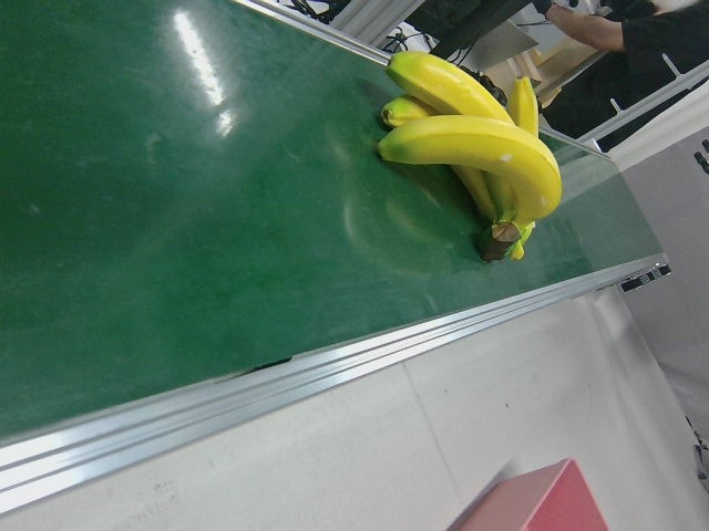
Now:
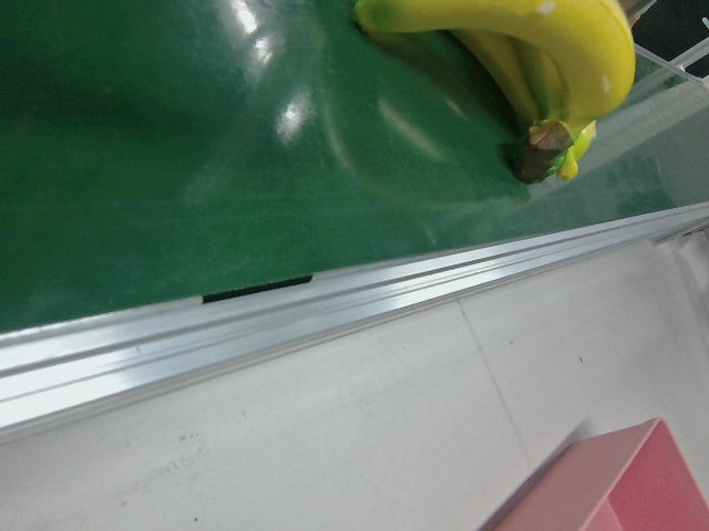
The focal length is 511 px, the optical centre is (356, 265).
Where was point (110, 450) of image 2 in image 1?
[94, 499]
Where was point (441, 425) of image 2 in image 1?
[383, 468]
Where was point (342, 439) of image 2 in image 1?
[297, 484]
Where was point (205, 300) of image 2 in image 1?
[216, 380]
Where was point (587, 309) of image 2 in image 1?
[512, 358]
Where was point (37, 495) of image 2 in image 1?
out of view
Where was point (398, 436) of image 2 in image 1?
[345, 480]
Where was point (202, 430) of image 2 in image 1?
[174, 479]
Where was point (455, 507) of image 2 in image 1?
out of view
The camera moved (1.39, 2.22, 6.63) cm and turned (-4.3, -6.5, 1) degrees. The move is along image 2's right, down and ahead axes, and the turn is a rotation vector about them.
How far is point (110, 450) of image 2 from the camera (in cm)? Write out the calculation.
In image 1: (94, 499)
Lens distortion: small
With the camera's turn undone = (94, 499) rotated by (4.3, 6.5, -1) degrees = (173, 448)
Disparity in x = 173 - 110 = 63 px
Pixels from centre = 173 - 356 = -183 px
Depth = (focal length * move right - pixels from centre * move ahead) / disparity = (511 * 1.39 - (-183) * 6.63) / 63 = (710.29 - (-1213.29)) / 63 = 1923.58 / 63 = 30.5 cm
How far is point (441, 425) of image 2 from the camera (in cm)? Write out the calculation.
In image 1: (383, 468)
Lens distortion: small
With the camera's turn undone = (383, 468) rotated by (4.3, 6.5, -1) degrees = (443, 426)
Disparity in x = 443 - 441 = 2 px, too small to triangulate
Depth ~ 48.8 cm
